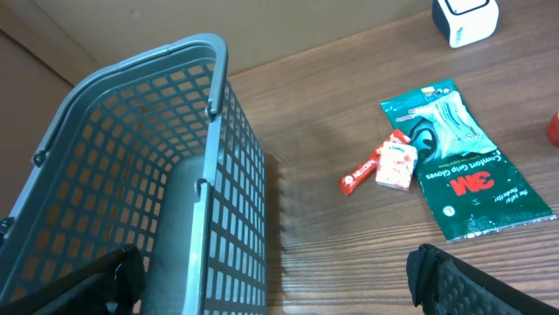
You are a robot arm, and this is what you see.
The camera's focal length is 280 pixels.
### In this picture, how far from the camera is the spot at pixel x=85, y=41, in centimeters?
68.7 cm

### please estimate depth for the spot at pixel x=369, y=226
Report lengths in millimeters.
474 mm

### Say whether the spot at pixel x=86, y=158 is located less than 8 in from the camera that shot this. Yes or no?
No

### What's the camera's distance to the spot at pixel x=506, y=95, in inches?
19.9 in

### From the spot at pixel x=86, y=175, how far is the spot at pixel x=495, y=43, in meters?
0.807 m

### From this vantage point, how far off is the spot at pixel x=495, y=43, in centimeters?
56.9 cm

